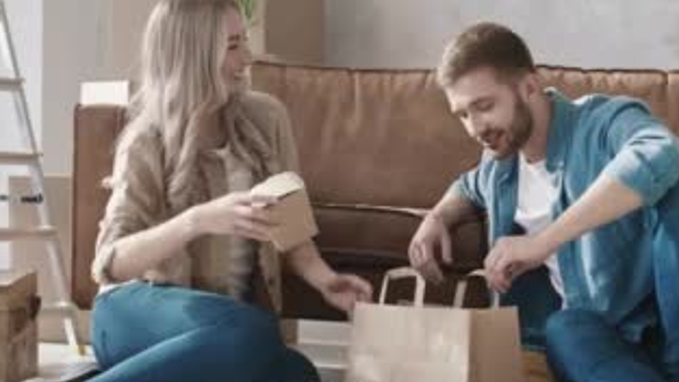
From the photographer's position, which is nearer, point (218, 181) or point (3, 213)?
point (218, 181)

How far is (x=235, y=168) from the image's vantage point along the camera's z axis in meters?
2.97

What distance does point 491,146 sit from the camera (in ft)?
8.93

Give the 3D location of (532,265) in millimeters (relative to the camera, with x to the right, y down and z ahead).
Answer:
(343, 133, 2583)

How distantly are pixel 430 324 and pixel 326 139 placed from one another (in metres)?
1.58

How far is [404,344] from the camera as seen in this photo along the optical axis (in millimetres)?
2603

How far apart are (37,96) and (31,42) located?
0.71ft

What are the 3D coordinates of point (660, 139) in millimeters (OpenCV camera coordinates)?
(561, -90, 2531)

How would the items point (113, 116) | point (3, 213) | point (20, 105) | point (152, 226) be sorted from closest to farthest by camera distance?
point (152, 226)
point (113, 116)
point (20, 105)
point (3, 213)

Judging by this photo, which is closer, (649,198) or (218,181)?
(649,198)

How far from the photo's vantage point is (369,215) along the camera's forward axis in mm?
3546

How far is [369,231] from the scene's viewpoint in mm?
3532

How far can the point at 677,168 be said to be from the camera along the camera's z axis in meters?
2.51

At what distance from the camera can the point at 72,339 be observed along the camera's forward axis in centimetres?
449

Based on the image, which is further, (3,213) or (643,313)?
(3,213)

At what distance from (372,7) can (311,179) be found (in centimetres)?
154

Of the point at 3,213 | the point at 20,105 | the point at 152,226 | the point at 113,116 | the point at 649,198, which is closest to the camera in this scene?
the point at 649,198

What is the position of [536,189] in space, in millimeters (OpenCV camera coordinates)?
(380, -2, 2804)

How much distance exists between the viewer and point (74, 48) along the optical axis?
19.0 feet

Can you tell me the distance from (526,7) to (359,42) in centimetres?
66

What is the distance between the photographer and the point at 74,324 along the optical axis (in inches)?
171

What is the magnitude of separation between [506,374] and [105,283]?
879mm

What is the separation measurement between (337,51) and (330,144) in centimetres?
148
